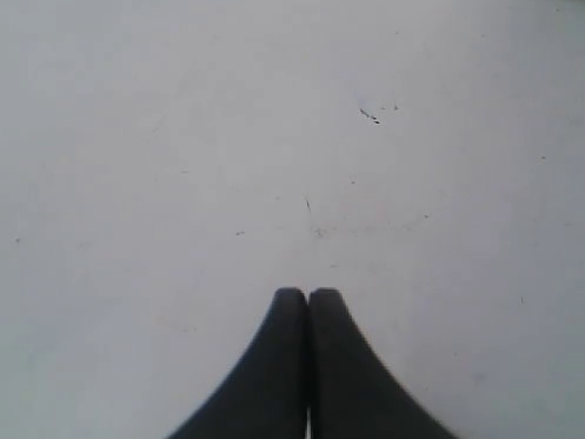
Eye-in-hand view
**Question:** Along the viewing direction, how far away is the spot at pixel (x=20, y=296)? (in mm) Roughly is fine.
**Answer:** 250

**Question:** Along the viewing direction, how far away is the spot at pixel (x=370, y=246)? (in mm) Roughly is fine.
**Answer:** 274

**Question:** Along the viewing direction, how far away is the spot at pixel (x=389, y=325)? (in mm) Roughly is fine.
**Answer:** 247

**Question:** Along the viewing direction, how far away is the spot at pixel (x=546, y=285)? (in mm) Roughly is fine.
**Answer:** 265

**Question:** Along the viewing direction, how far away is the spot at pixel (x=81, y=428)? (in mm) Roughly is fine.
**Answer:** 223

